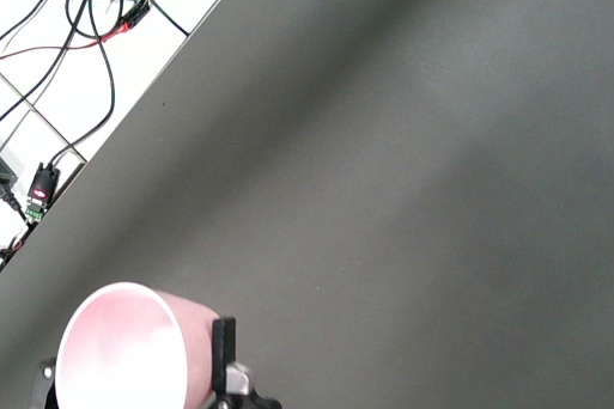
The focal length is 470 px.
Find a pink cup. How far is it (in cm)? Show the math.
Position in the image: (134, 348)
Edges: (57, 352), (206, 399)
Size in pixels = √((206 - 57)² + (399 - 352)²) = 156 px
Real size ≈ 7.8 cm
Depth = focal length × real size / size in pixels = 470 × 7.8 / 156 = 23.5 cm
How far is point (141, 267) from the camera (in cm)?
68.8
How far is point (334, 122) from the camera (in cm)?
60.7
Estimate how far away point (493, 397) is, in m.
0.604
